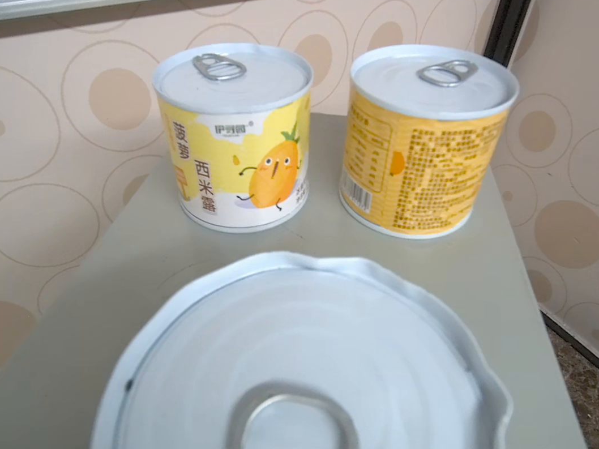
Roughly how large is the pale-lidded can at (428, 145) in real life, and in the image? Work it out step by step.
True span ≈ 9.6 cm
Edge pixels: (420, 238), (438, 46)
Apparent span = √((438 − 420)² + (238 − 46)²) = 193 px
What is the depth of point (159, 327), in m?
0.079
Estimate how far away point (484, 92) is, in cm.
17.1
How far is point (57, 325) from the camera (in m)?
0.158
